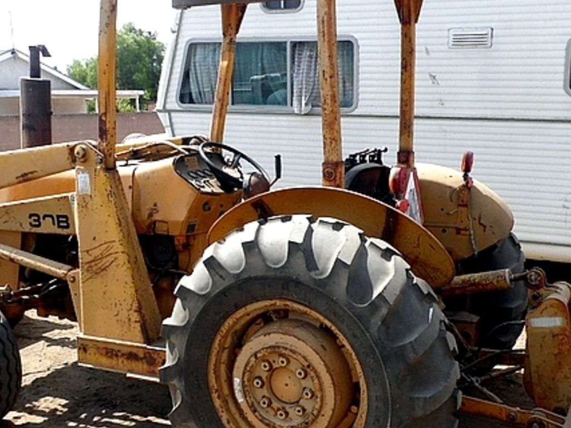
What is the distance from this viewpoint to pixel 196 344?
10.2ft

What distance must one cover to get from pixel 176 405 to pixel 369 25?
4.54m

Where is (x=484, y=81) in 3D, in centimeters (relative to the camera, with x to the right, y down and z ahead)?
(176, -117, 634)

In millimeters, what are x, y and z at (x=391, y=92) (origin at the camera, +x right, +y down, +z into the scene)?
(981, -1127, 6664)

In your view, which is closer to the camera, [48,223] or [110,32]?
[110,32]

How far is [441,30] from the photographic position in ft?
21.2

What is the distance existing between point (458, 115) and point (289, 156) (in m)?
1.66

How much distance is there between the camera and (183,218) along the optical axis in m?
4.02

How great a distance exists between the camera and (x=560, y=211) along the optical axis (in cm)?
618

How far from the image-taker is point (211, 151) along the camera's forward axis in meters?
4.42

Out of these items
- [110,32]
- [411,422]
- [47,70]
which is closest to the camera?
[411,422]

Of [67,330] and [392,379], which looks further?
[67,330]

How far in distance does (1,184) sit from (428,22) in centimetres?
397

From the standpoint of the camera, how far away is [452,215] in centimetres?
405

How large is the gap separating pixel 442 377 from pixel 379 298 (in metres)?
0.38

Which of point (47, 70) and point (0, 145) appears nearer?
point (0, 145)

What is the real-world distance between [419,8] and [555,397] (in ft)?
7.22

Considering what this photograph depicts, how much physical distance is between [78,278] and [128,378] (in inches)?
39.5

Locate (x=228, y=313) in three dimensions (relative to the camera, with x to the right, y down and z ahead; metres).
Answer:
(-0.24, 0.42, 3.04)

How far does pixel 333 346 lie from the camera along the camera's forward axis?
2.91 meters

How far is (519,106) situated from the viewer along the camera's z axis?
6239mm

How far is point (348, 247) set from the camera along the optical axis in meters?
2.80

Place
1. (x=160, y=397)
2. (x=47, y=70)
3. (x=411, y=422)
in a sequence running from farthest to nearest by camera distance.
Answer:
(x=47, y=70) > (x=160, y=397) > (x=411, y=422)
